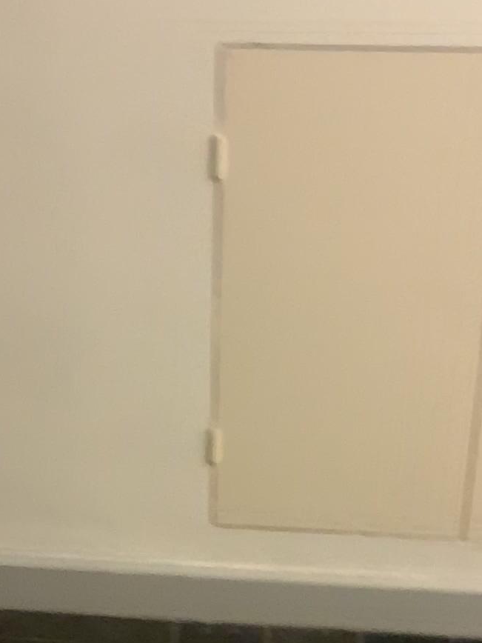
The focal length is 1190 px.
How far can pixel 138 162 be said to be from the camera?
2.32m

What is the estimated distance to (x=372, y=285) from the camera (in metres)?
2.34

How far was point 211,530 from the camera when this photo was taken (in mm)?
2543

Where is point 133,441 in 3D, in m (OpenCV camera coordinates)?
(-0.23, 0.25, 2.51)

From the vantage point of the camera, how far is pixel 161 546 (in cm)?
256

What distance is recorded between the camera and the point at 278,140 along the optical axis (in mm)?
2278

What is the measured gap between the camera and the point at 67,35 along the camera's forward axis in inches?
89.1

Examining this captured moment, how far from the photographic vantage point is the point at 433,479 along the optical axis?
8.04ft

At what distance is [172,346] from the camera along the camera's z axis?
2.43m

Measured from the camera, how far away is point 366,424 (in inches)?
95.8

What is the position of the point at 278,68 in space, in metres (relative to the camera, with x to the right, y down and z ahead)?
(0.07, -0.46, 2.24)

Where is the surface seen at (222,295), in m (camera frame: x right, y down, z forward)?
(-0.04, -0.05, 2.39)
